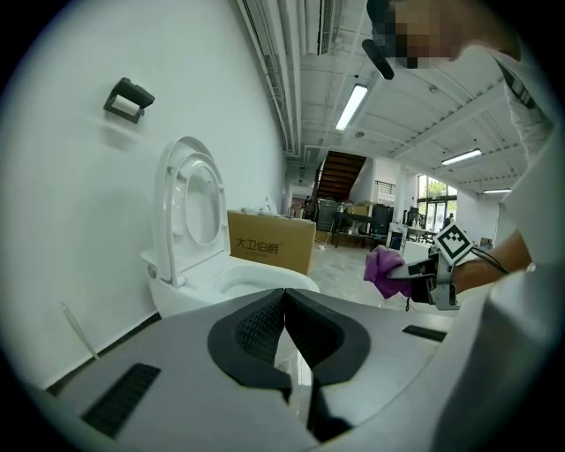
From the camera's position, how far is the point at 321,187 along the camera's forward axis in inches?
200.66

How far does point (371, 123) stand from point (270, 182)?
8.771 feet

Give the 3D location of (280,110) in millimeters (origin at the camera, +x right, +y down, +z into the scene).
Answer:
(-40, -2083, 2038)

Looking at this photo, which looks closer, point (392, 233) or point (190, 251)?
point (190, 251)

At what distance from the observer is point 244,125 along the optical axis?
1270 millimetres

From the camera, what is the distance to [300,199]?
17.215 feet

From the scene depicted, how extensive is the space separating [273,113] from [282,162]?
5.738ft

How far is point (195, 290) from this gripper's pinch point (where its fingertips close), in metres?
0.413

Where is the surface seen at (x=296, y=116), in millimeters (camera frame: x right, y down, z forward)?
(274, -2134, 2254)

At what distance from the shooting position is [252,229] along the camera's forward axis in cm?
101.2

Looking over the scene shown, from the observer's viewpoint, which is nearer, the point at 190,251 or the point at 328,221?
the point at 190,251

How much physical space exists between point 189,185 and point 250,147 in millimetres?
1306

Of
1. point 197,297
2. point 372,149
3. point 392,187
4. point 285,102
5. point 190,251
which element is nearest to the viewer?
point 197,297

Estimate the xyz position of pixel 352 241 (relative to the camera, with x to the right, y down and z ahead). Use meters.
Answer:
(1.916, 0.494, 3.389)

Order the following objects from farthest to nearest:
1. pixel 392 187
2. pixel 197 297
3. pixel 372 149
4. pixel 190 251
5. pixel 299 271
pixel 392 187, pixel 372 149, pixel 299 271, pixel 190 251, pixel 197 297

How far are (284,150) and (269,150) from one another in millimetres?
1699

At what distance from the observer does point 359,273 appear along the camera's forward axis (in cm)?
167.7

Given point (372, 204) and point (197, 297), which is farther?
point (372, 204)

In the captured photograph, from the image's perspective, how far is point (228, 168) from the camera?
1.140 meters

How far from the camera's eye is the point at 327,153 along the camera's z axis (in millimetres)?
3747

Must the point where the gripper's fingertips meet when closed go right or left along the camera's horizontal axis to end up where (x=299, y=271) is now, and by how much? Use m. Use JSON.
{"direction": "right", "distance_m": 0.126}

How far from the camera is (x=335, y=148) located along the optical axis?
3428mm

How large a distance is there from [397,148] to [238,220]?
453.4 cm

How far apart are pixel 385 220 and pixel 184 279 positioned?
464.0cm

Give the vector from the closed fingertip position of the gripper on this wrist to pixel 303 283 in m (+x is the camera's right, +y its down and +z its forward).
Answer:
(0.081, 0.206, 0.429)

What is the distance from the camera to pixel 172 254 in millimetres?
333

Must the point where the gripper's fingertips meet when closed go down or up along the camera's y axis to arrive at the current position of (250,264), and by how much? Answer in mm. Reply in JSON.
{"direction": "down", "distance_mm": 153}
